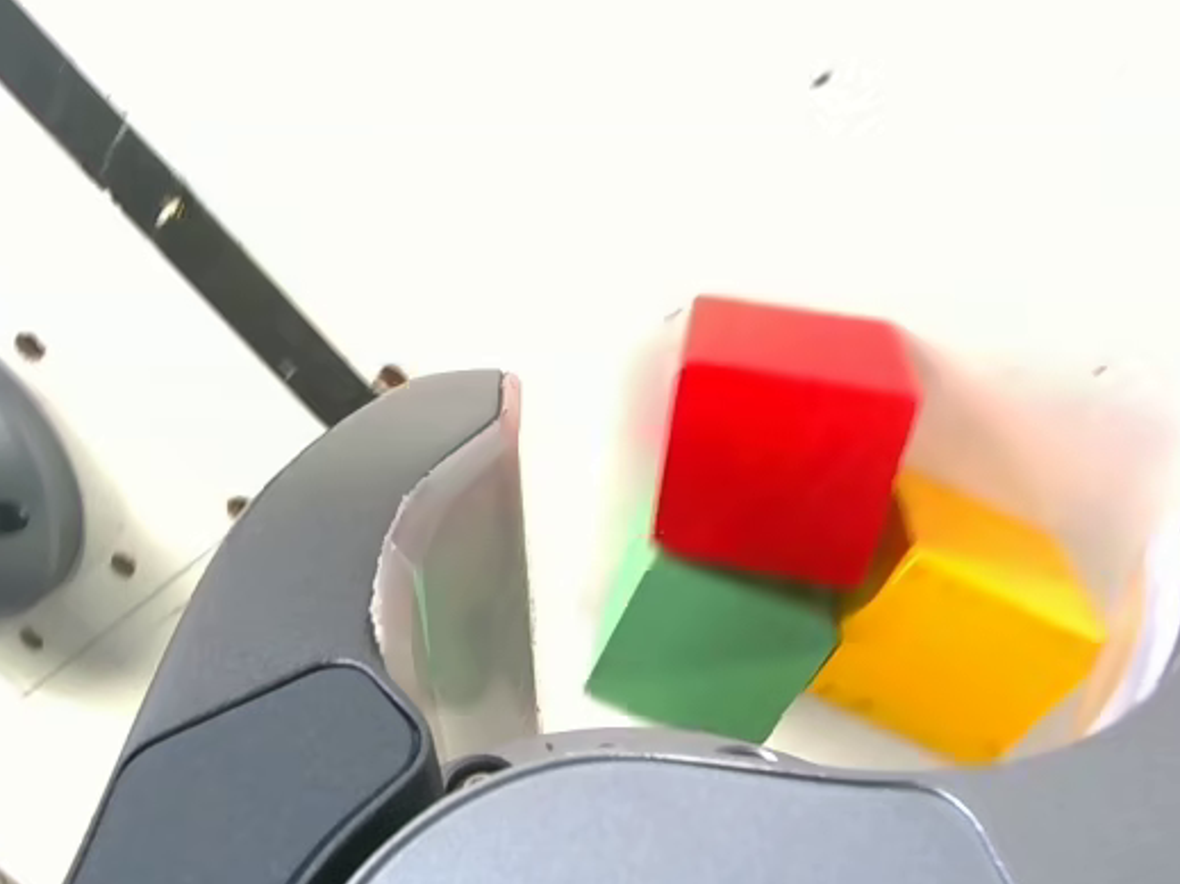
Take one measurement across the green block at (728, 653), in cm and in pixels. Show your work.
True size ≈ 4.1 cm
Edge pixels: (615, 627), (814, 674)
Size in the image = √((814 − 615)² + (674 − 627)²) = 204 px
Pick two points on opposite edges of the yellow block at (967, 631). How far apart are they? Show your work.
True size ≈ 5.3 cm
Edge pixels: (913, 745), (1021, 519)
Size in the image = √((1021 − 913)² + (745 − 519)²) = 250 px
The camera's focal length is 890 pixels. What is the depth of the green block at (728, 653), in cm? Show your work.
Depth = focal length × true size / size in the image = 890 × 4.1 / 204 = 17.9 cm
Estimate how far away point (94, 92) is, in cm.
19.9
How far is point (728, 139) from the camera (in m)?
0.171
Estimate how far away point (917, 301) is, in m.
0.176
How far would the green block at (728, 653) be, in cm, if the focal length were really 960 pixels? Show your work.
Depth = focal length × true size / size in the image = 960 × 4.1 / 204 = 19.3 cm
